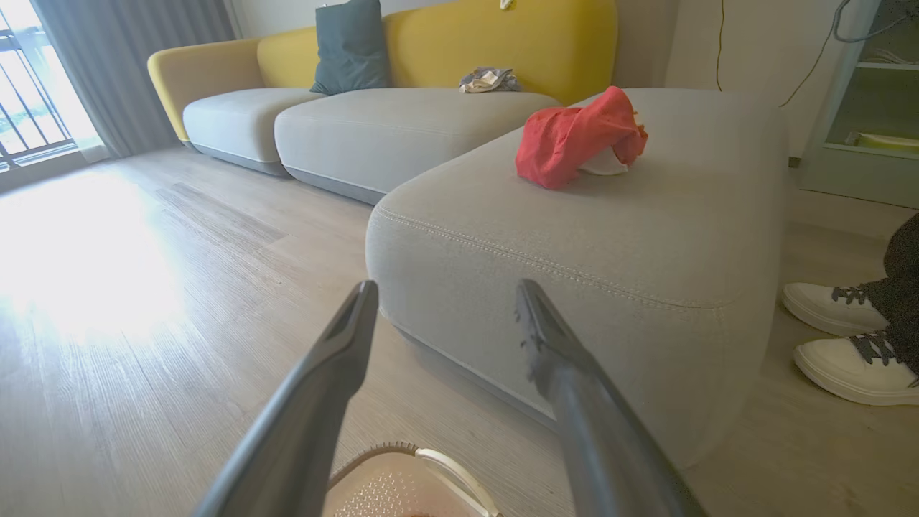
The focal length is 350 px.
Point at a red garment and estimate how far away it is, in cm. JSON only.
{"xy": [569, 133], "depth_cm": 43.5}
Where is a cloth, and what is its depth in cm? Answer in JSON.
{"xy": [490, 80], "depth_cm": 116.5}
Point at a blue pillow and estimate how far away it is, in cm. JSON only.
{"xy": [352, 69], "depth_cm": 160.4}
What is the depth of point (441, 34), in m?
1.405
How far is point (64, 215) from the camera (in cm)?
162.9
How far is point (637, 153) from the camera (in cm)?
47.3
